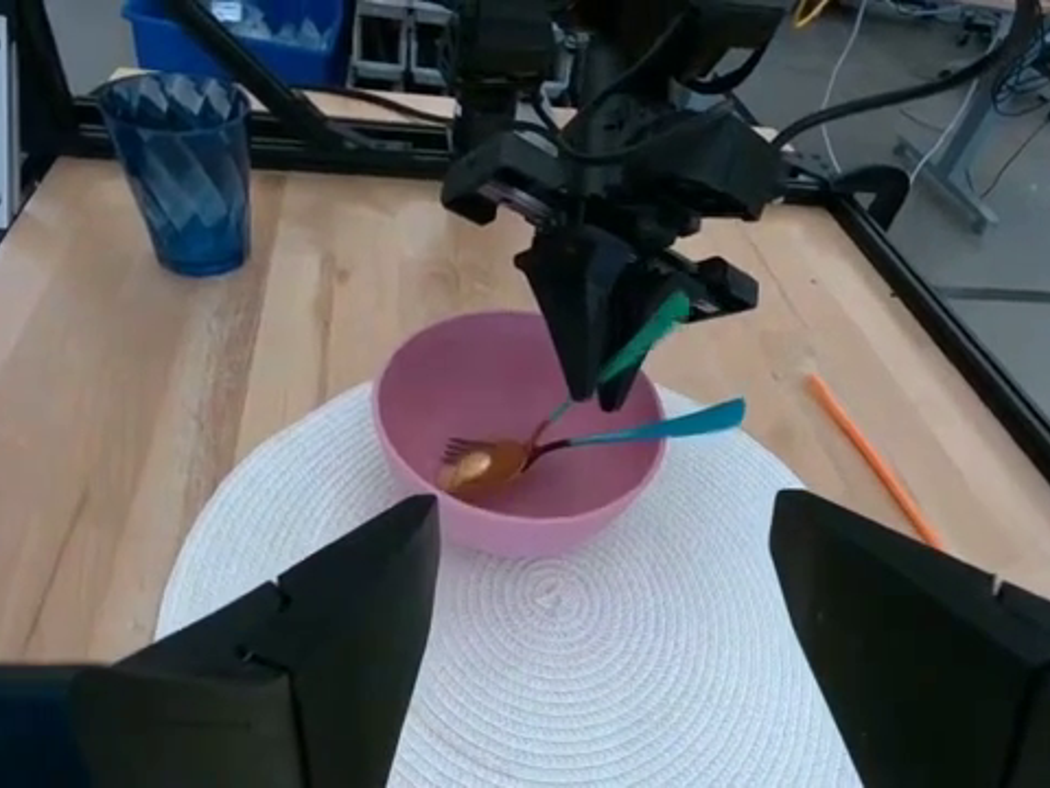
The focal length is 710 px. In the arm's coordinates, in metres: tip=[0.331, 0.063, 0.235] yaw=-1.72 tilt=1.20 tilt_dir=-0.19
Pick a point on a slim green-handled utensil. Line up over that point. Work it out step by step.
Slim green-handled utensil: at (639, 349)
Where the gripper would land: below the picture
Error right in the picture ≈ 0.053 m
Error up in the picture ≈ 0.200 m
Picture right, in the arm's axes = (cos(yaw), sin(yaw)) = (cos(-1.72), sin(-1.72)) = (-0.149, -0.989)
Picture up, in the arm's axes = (-sin(yaw), cos(yaw)) = (0.989, -0.149)
Move = error right × picture right + error up × picture up = 0.053 × (-0.149, -0.989) + 0.200 × (0.989, -0.149) = (0.190, -0.082) m
Goal = tip + move = (0.331, 0.063) + (0.190, -0.082) = (0.521, -0.019) m
Length of the move = √(0.190² + (-0.082)²) = 0.207 m
Lined up before moving (within 0.02 m)? 0.207 ≥ 0.02, so no
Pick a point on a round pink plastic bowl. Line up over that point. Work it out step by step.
Round pink plastic bowl: at (528, 530)
Where the gripper would land: below the picture
Error right in the picture ≈ 0.006 m
Error up in the picture ≈ 0.128 m
Picture right, in the arm's axes = (cos(yaw), sin(yaw)) = (cos(-1.72), sin(-1.72)) = (-0.149, -0.989)
Picture up, in the arm's axes = (-sin(yaw), cos(yaw)) = (0.989, -0.149)
Move = error right × picture right + error up × picture up = 0.006 × (-0.149, -0.989) + 0.128 × (0.989, -0.149) = (0.126, -0.025) m
Goal = tip + move = (0.331, 0.063) + (0.126, -0.025) = (0.457, 0.038) m
Length of the move = √(0.126² + (-0.025)²) = 0.128 m
Lined up before moving (within 0.02 m)? 0.128 ≥ 0.02, so no
